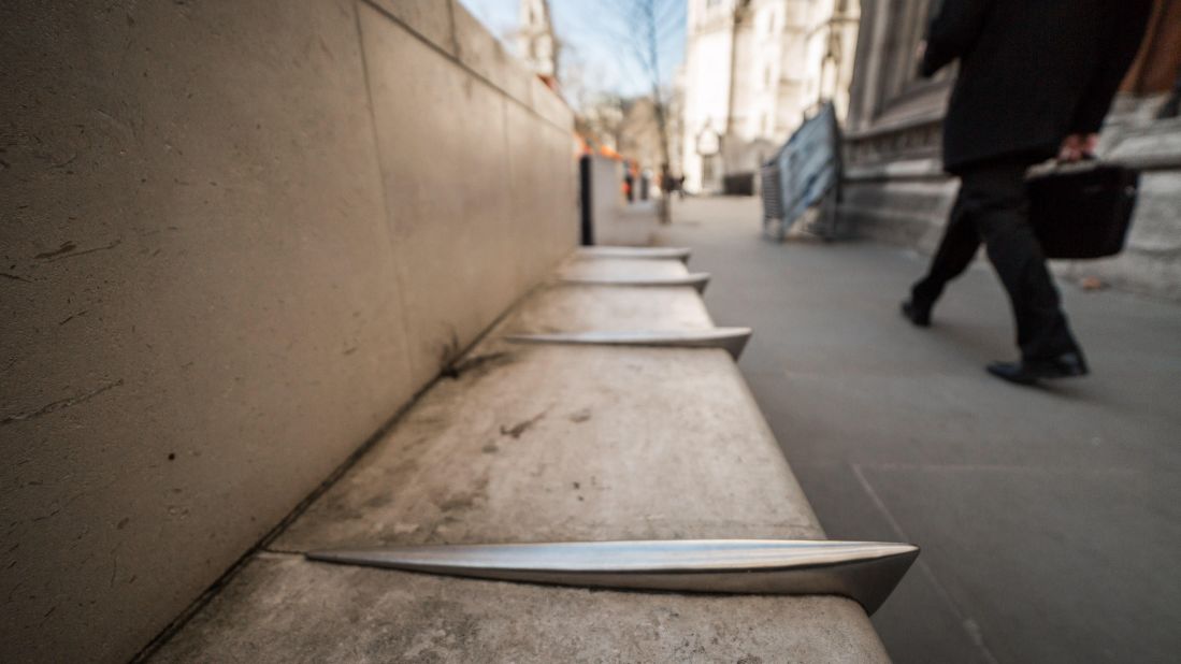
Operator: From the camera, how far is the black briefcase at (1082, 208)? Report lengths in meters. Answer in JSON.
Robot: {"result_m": 1.703}
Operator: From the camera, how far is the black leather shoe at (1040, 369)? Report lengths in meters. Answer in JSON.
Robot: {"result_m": 1.608}
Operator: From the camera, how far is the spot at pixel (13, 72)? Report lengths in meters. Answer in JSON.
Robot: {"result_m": 0.589}
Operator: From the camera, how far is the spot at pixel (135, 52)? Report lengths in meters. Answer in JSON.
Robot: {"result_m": 0.665}
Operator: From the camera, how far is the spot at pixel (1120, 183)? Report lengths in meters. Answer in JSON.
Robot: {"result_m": 1.662}
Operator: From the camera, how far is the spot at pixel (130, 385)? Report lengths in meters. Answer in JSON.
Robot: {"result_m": 0.661}
